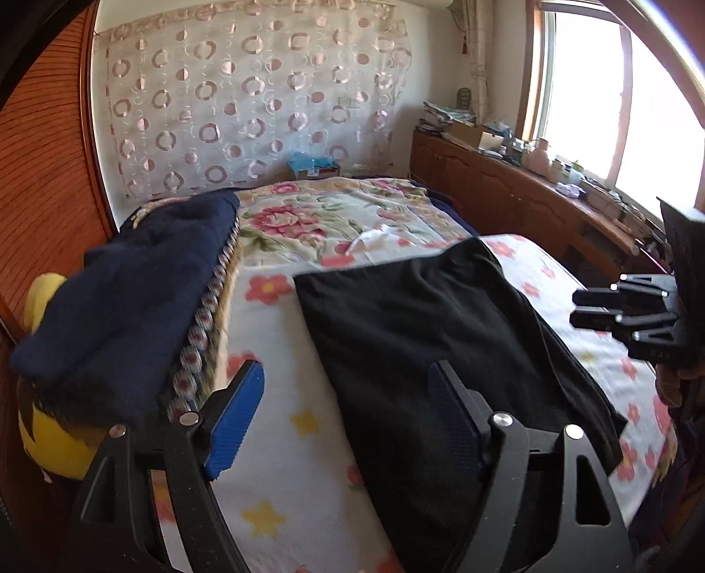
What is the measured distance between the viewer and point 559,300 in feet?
0.993

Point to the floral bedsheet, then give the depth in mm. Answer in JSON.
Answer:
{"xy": [282, 445], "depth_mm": 166}

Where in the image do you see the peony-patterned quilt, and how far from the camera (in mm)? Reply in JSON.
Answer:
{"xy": [317, 216], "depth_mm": 988}

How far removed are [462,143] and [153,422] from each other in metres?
1.940

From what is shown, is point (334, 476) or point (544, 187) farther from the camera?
point (544, 187)

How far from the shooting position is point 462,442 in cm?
7.3

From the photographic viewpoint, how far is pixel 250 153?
62.50 inches

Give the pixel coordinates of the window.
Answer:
[586, 97]

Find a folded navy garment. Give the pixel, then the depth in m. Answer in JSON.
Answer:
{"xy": [128, 300], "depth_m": 0.137}

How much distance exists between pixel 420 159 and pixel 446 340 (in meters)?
2.072

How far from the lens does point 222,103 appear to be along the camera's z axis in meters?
1.286

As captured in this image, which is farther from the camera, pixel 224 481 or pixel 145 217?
pixel 145 217

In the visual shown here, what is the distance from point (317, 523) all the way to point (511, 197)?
1.605 metres

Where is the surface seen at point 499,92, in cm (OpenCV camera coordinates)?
(111.1, -148.6, 132.7)

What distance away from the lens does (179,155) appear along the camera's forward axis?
1.394m

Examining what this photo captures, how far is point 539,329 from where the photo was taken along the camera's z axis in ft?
0.749

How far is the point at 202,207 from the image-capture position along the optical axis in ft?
0.775

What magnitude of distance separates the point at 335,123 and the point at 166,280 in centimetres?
190.8

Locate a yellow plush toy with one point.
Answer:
[53,436]

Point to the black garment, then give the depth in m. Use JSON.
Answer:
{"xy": [422, 334], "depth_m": 0.237}

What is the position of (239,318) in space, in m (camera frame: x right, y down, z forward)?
(-0.105, 0.021, 0.253)

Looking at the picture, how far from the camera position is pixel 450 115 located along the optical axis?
1509mm
